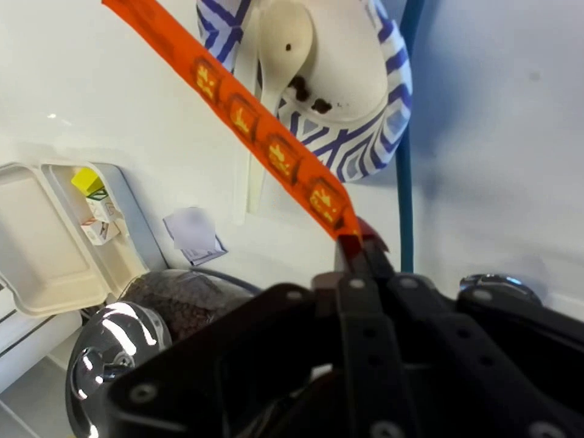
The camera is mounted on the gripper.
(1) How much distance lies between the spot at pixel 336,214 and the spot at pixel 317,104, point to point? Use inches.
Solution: Around 6.0 in.
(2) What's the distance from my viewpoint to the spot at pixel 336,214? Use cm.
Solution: Around 16.6 cm.
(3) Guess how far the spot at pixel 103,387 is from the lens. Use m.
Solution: Around 0.371 m.
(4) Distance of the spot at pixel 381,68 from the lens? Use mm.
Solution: Around 262 mm.
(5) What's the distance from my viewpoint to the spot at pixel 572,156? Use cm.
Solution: Around 23.7 cm.
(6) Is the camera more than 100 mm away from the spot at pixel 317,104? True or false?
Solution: True.
